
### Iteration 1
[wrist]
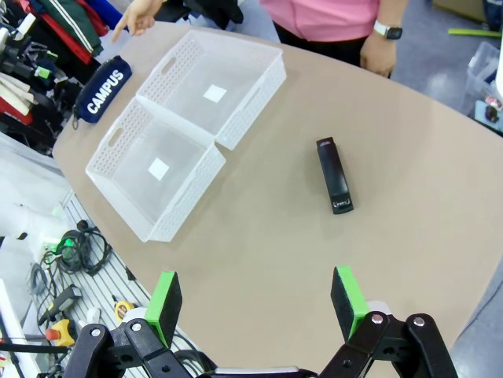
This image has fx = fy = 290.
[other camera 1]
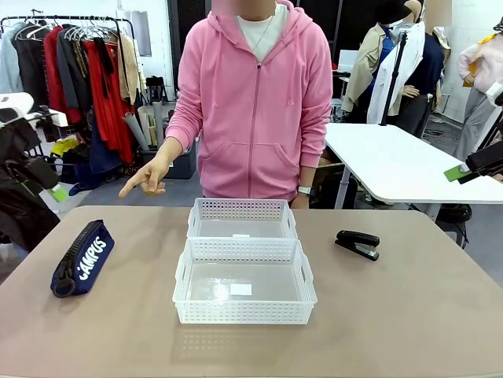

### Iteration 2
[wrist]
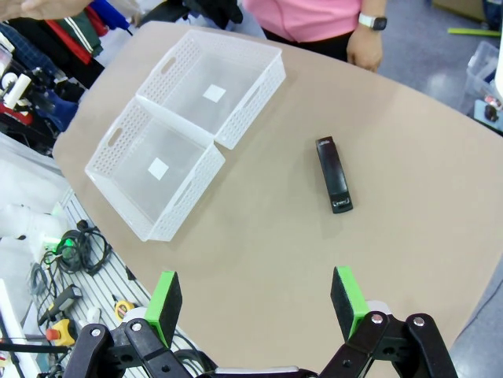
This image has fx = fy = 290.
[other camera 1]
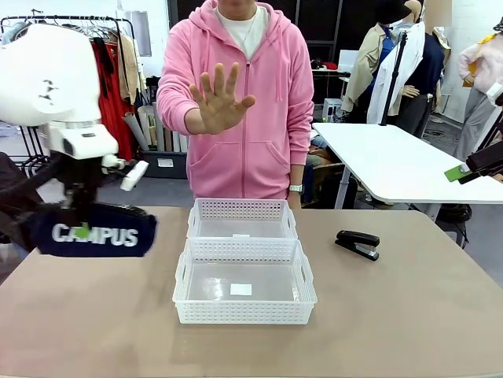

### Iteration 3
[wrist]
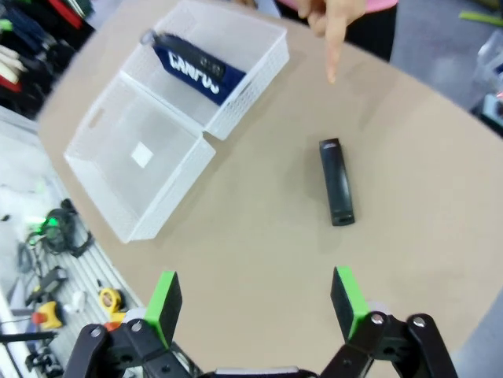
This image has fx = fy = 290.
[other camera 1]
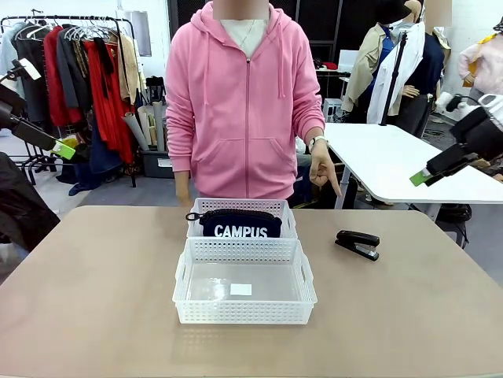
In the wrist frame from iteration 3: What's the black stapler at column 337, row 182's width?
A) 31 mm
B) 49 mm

A)

